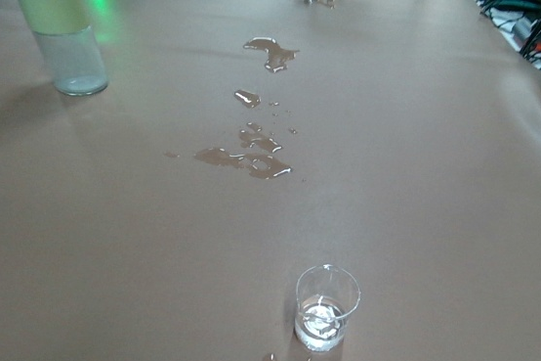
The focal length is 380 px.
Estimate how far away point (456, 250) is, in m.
0.419
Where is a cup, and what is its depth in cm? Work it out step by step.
Location: (327, 291)
Endpoints: (297, 306), (356, 308)
Span in the image = sqrt((356 - 297)**2 + (308 - 306)**2) = 59 px
Real span ~ 5.5 cm
Depth = focal length * real span / span in the image = 380 * 5.5 / 59 = 35.4 cm
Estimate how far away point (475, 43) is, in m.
0.865
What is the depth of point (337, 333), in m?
0.335
